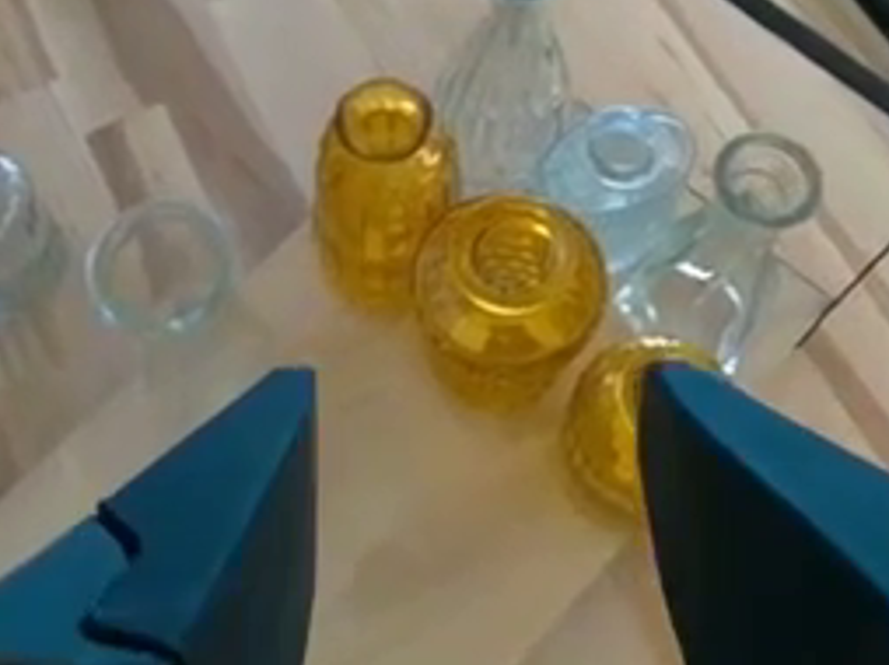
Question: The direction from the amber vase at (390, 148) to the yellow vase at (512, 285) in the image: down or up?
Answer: down

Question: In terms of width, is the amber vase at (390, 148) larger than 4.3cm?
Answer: yes

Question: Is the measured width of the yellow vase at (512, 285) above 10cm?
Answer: no

